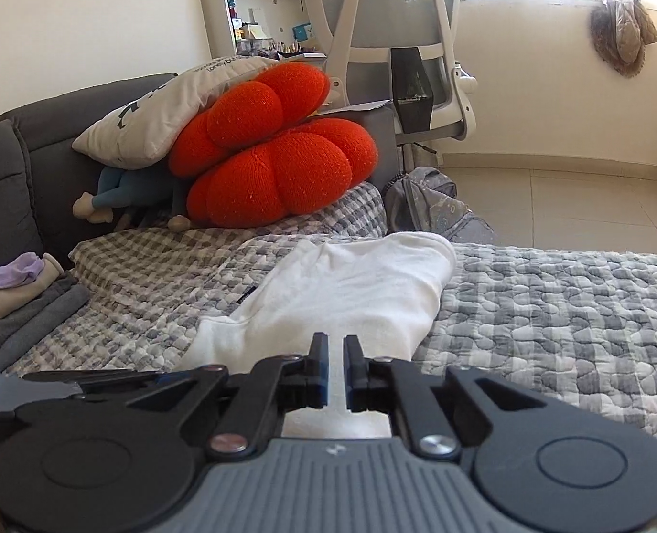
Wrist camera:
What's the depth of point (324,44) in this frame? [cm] It's about 86.8 cm away.
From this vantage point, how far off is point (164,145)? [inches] Roughly 20.6 in from the viewpoint.
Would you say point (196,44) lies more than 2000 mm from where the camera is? Nope.
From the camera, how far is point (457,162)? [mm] 2056 mm, roughly.
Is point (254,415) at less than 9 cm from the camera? Yep.
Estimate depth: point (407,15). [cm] The depth is 80.5 cm.
